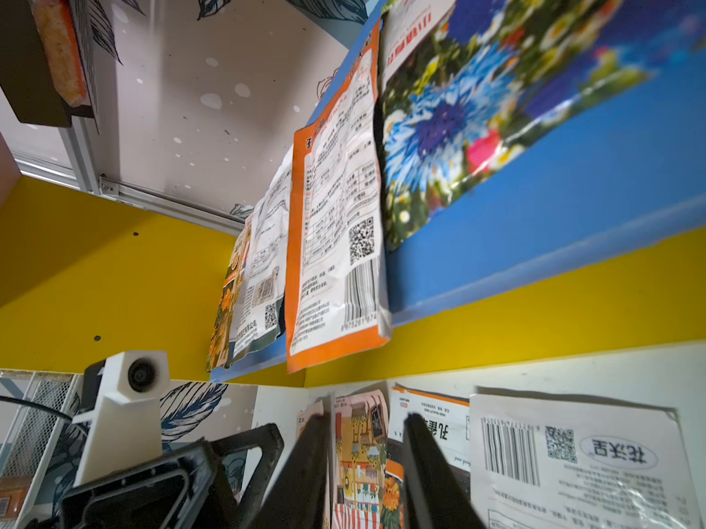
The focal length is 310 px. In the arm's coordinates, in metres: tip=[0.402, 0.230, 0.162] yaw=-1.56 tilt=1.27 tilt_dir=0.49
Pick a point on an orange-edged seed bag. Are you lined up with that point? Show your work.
Orange-edged seed bag: pixel (333, 249)
Spot straight below the gripper: (585, 442)
Error right in the picture ~ -0.021 m
Error up in the picture ~ 0.071 m
Picture right, in the arm's axes = (cos(yaw), sin(yaw)) = (cos(-1.56), sin(-1.56)) = (0.011, -1.000)
Picture up, in the arm's axes = (-sin(yaw), cos(yaw)) = (1.000, 0.011)
Move = error right * picture right + error up * picture up = -0.021 * (0.011, -1.000) + 0.071 * (1.000, 0.011) = (0.071, 0.022) m
Target = tip + move = (0.402, 0.230) + (0.071, 0.022) = (0.473, 0.252) m
Distance to move = sqrt(0.071**2 + 0.022**2) = 0.074 m
Lined up (within 0.02 m)? 0.074 >= 0.02, so no
